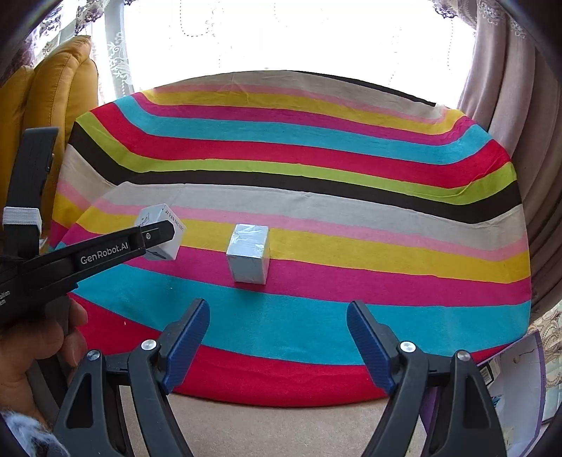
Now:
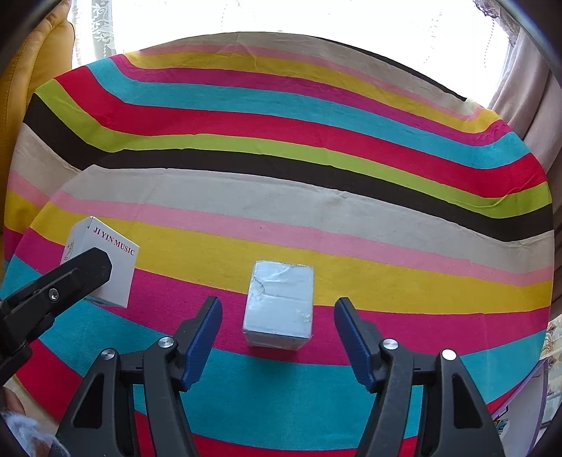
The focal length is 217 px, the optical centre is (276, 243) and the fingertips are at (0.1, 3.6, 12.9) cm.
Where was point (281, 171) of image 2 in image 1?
[265, 182]
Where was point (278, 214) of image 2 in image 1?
[259, 209]
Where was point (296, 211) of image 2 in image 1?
[271, 205]
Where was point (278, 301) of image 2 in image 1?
[248, 241]
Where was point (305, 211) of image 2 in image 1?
[277, 205]
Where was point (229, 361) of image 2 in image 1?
[219, 291]
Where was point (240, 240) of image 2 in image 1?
[232, 224]
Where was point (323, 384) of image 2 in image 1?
[282, 308]
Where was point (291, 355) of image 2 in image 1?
[261, 287]
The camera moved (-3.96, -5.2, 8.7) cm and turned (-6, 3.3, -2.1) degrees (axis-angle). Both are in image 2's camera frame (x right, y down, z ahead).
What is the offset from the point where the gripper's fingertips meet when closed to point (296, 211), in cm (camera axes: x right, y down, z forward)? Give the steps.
Same point in image 1: (271, 205)
Lens distortion: small
Corrected for the turn = (271, 205) rotated by (6, -3.3, 2.1) degrees = (260, 181)
Disparity in x = 260 − 296 = -36 px
Pixels from centre = 260 − 276 = -16 px
Depth = (focal length × move right − pixels from centre × move ahead) ÷ disparity = (217 × (-3.96) − (-16) × 8.7) ÷ (-36) = (-859.32 − (-139.2)) ÷ (-36) = -720.12 ÷ (-36) = 20.0 cm
Right of the camera = (x − centre x) × depth ÷ focal length = (296 − 276) × 20.0 ÷ 217 = 1.8 cm
Down from the camera = (y − centre y) × depth ÷ focal length = (211 − 243) × 20.0 ÷ 217 = -2.9 cm
From the fingertips = (right, down, depth) − fingertips = (1.8, -2.9, 20.0) − (0.1, 3.6, 12.9) = (1.7, -6.5, 7.1) cm
Is that point where the fingertips would close? no
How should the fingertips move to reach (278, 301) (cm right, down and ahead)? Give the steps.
Same point in image 1: (248, 241)
Lens distortion: small
Corrected for the turn = (248, 241) rotated by (6, -3.3, 2.1) degrees = (235, 217)
Disparity in y = 217 − 301 = -84 px
Pixels from centre = 217 − 243 = -26 px
Depth = (focal length × move down − pixels from centre × move ahead) ÷ disparity = (217 × (-5.2) − (-26) × 8.7) ÷ (-84) = (-1128.4 − (-226.2)) ÷ (-84) = -902.2 ÷ (-84) = 10.7 cm
Right of the camera = (x − centre x) × depth ÷ focal length = (278 − 276) × 10.7 ÷ 217 = 0.1 cm
Down from the camera = (y − centre y) × depth ÷ focal length = (301 − 243) × 10.7 ÷ 217 = 2.9 cm
From the fingertips = (right, down, depth) − fingertips = (0.1, 2.9, 10.7) − (0.1, 3.6, 12.9) = (0.0, -0.7, -2.2) cm
Is that point where the fingertips would close? maybe
